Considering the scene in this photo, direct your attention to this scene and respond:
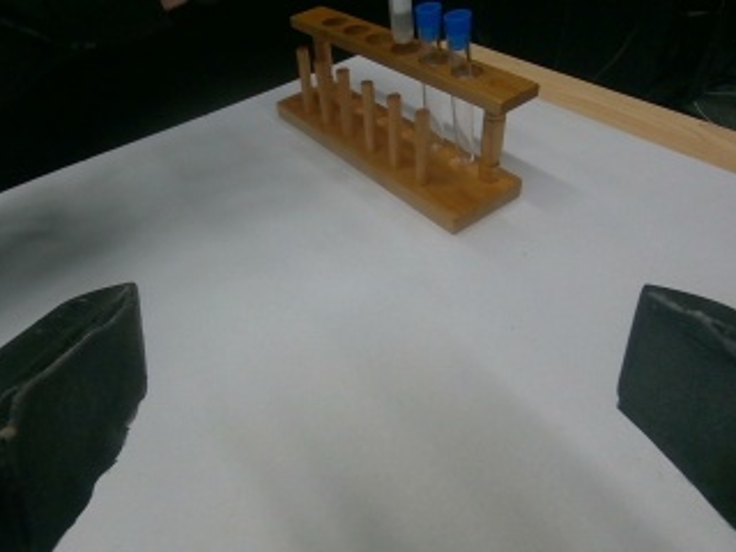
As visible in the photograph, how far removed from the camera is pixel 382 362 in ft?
0.914

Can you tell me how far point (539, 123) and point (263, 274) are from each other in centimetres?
28.3

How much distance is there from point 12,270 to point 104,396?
1.165ft

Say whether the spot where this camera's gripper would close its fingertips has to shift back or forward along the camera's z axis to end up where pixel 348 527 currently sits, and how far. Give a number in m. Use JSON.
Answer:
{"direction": "forward", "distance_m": 0.105}

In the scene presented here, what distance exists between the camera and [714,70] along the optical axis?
4.996 ft

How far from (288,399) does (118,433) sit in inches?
7.59

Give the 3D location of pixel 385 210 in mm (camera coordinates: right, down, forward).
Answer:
(12, -49, 373)

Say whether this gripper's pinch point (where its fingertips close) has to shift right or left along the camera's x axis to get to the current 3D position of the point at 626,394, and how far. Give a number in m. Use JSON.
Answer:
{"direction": "right", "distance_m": 0.045}

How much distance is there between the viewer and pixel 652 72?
1.437 meters

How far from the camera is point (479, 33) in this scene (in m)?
1.489

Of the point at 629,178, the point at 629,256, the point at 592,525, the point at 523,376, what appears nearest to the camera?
the point at 592,525

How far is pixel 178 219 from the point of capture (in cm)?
37.9

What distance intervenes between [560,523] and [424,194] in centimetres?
22.2

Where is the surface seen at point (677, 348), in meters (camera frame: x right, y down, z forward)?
(0.048, 0.011, 0.081)

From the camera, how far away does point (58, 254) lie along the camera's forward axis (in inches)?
14.10

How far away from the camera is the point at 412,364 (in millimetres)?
277

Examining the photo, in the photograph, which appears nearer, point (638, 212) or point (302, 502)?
point (302, 502)

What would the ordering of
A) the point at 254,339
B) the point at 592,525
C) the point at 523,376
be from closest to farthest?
the point at 592,525 → the point at 523,376 → the point at 254,339

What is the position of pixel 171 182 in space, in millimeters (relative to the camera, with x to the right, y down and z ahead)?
(-169, -80, 416)

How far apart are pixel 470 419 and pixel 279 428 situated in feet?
0.315

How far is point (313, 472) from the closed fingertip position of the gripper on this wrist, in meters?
0.152

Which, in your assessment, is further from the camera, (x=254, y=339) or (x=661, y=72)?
(x=661, y=72)

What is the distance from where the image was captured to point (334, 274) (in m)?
0.329

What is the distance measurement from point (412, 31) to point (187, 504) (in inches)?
12.86

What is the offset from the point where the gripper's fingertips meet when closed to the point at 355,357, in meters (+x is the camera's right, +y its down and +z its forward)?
(-0.008, 0.038, 0.169)

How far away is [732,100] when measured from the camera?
163.2cm
